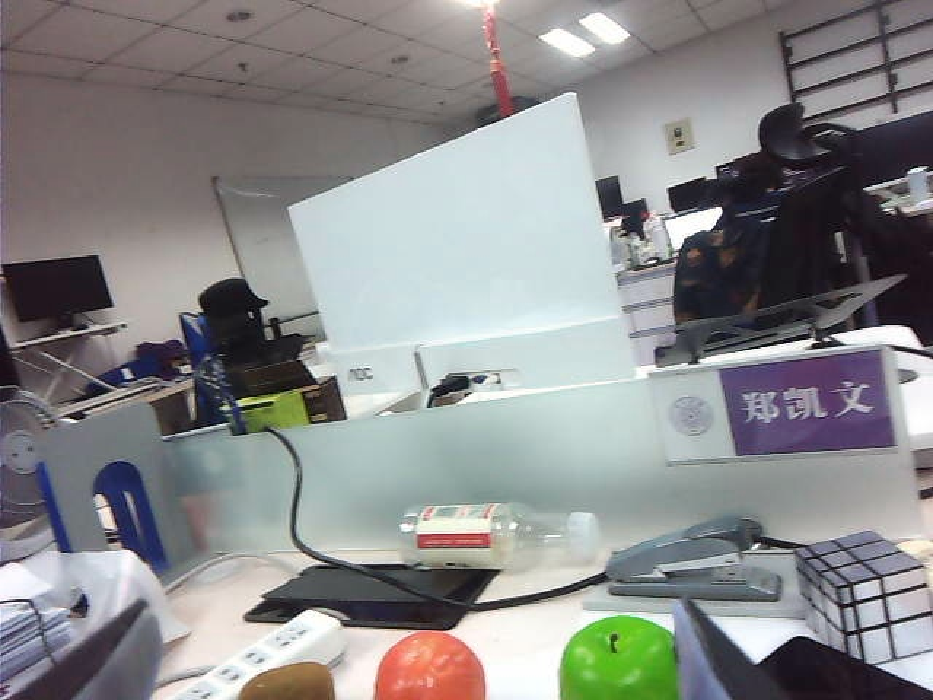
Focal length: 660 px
> If you reflected this image in a mirror held along its side edge, would the reflection show the apple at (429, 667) to the left or right of the grid cube at (863, 586)?
right
> Does the grid cube at (863, 586) come after or before the image centre in a right-to-left scan?
before
